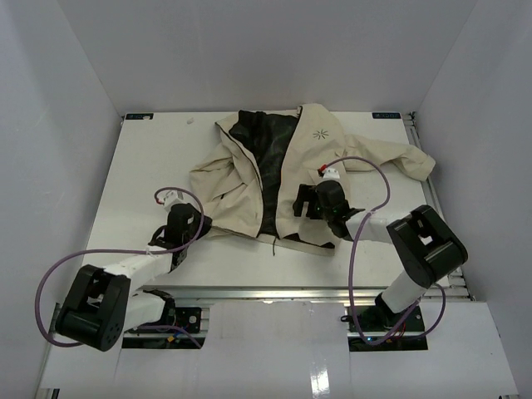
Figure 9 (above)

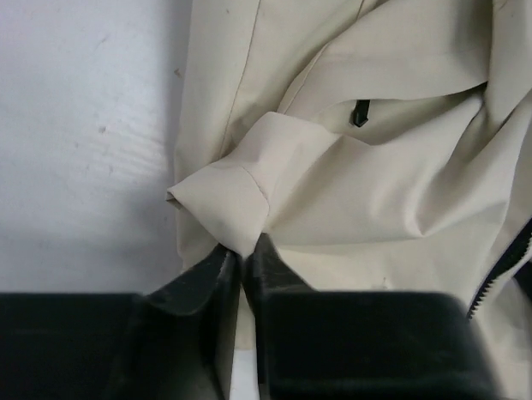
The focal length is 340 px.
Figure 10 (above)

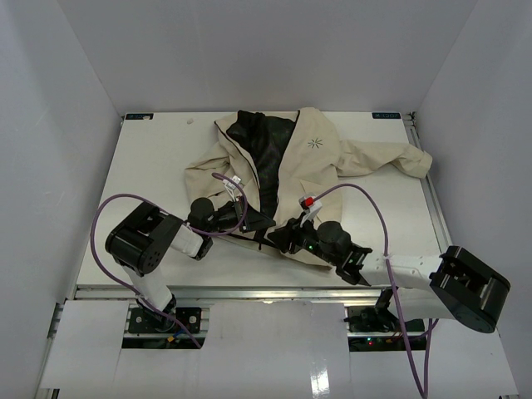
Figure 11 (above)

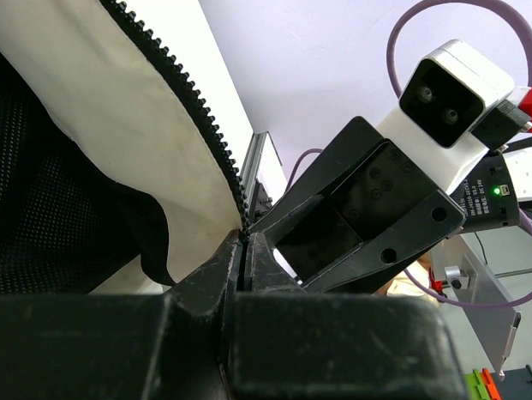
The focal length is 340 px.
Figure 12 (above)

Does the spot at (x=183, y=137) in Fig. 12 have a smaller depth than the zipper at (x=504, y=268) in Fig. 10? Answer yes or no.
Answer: yes
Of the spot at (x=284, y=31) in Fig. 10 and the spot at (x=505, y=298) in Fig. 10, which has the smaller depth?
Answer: the spot at (x=284, y=31) in Fig. 10
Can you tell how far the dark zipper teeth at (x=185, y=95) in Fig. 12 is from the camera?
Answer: 11.6 centimetres
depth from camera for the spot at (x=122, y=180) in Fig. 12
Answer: 17.3 centimetres
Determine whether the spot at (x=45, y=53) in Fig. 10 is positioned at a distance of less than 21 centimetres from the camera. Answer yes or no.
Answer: yes
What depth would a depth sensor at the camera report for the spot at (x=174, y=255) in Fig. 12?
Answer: 19.1 centimetres
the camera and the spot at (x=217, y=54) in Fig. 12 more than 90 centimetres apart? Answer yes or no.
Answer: no
